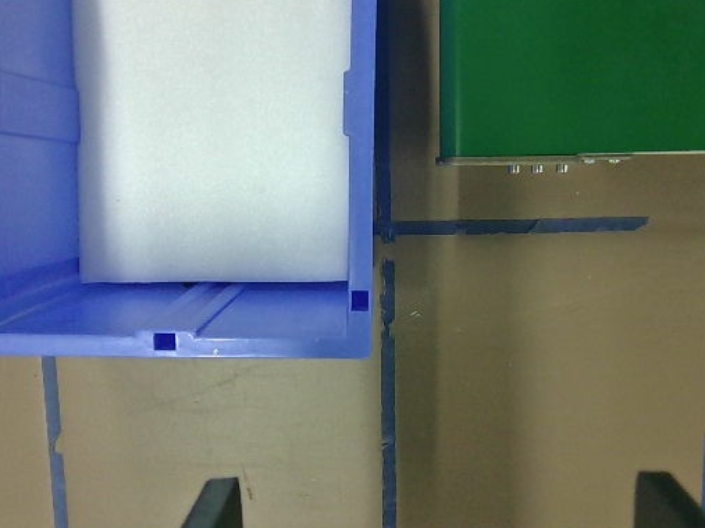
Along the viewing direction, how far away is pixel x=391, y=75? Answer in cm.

It's 44 cm away.

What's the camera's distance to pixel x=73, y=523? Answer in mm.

498 mm, roughly.

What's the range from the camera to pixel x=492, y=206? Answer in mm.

About 451 mm.

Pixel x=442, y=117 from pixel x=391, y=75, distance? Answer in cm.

Estimated: 8 cm.

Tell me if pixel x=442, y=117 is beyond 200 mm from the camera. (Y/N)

Y

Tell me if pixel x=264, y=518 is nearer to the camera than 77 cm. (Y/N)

Y

